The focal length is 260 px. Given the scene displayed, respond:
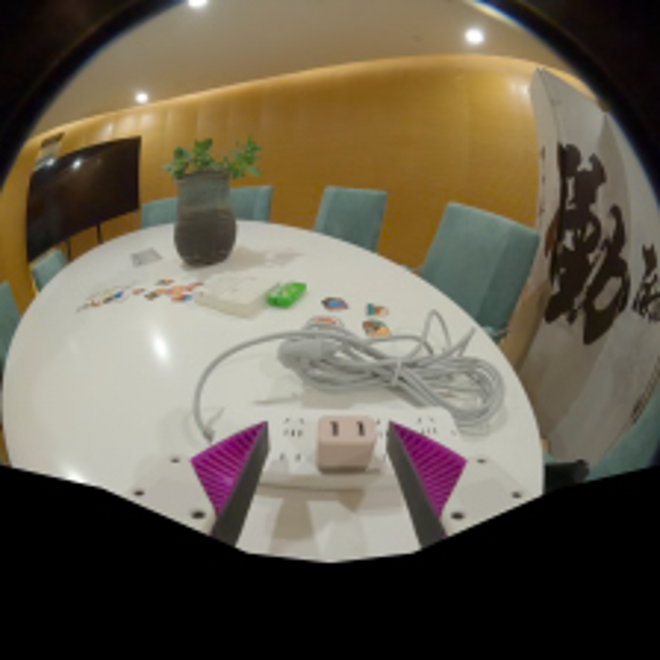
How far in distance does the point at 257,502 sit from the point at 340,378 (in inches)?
6.54

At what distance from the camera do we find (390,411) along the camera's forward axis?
9.45 inches

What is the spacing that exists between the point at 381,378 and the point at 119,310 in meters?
0.575

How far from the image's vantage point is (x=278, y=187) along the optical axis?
114.05 inches

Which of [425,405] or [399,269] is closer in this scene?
[425,405]

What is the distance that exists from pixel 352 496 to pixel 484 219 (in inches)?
39.13

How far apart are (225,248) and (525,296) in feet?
4.252

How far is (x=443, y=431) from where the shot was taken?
0.706 feet

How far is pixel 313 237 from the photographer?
1.030m

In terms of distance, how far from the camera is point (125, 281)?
0.598 metres

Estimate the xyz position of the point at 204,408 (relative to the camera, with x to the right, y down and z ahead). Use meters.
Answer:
(-0.144, 0.091, 0.262)

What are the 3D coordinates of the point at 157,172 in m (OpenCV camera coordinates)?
(-2.452, -2.226, 2.474)

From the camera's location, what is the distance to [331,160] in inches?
98.95

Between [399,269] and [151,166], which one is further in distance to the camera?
[151,166]

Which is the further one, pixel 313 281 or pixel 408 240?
pixel 408 240

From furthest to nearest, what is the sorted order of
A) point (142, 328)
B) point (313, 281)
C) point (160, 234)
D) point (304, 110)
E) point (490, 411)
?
point (304, 110) > point (160, 234) > point (313, 281) > point (142, 328) > point (490, 411)

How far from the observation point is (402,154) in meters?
2.061

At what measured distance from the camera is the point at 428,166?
1.946 metres

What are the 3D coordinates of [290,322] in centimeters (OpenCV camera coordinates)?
(-6.7, -1.1, 43.1)

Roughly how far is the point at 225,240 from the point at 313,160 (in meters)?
2.610

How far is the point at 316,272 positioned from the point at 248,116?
133.32 inches

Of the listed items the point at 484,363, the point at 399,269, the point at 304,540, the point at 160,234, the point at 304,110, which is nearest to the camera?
the point at 304,540

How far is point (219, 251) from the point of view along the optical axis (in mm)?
669
